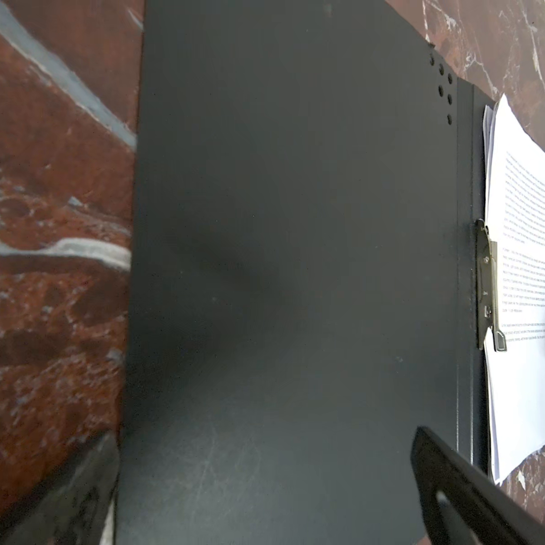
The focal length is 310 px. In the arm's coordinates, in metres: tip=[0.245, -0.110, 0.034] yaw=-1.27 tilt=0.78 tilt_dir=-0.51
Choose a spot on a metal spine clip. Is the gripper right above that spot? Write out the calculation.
Metal spine clip: pixel (487, 246)
Going straight down, the gripper lands at: (217, 416)
Error right in the image ≈ 0.234 m
Error up in the image ≈ 0.075 m
Image right, in the arm's axes = (cos(yaw), sin(yaw)) = (cos(-1.27), sin(-1.27)) = (0.296, -0.955)
Image up, in the arm's axes = (-sin(yaw), cos(yaw)) = (0.955, 0.296)
Move = error right * image right + error up * image up = 0.234 * (0.296, -0.955) + 0.075 * (0.955, 0.296) = (0.141, -0.201) m
Target = tip + move = (0.245, -0.110) + (0.141, -0.201) = (0.386, -0.311) m
Length of the move = sqrt(0.141^2 + (-0.201)^2) = 0.246 m
Lined up (within 0.02 m)? 0.246 >= 0.02, so no
